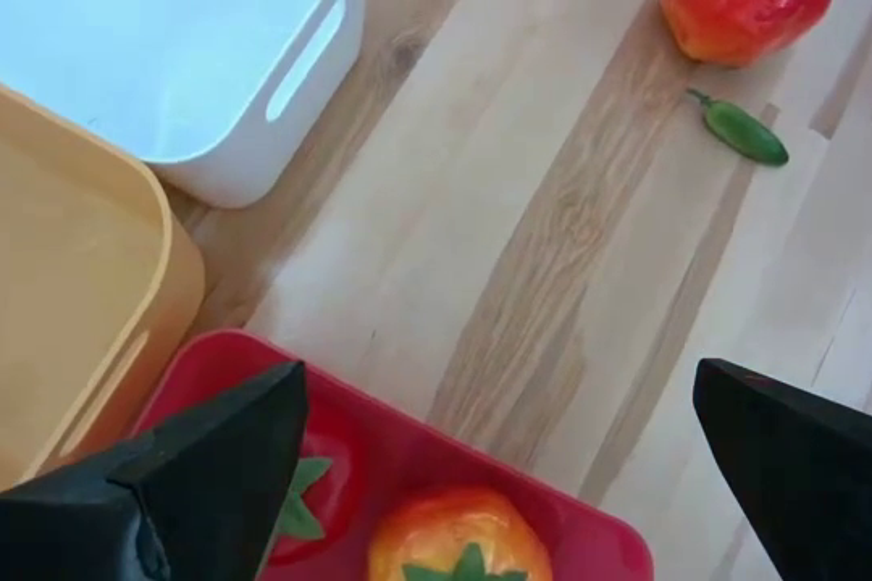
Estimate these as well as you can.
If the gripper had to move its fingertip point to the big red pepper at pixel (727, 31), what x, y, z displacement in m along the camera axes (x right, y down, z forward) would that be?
(0.123, -0.148, 0.143)

